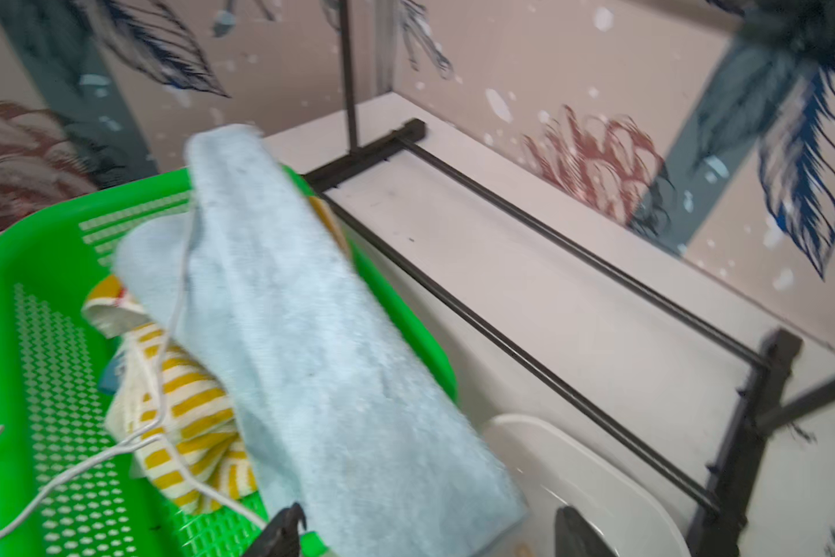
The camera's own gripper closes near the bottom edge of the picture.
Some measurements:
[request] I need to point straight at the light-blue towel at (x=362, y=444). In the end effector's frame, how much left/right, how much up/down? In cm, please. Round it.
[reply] 4 to the left / 8 down
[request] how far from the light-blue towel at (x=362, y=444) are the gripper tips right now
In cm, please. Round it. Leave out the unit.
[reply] 13
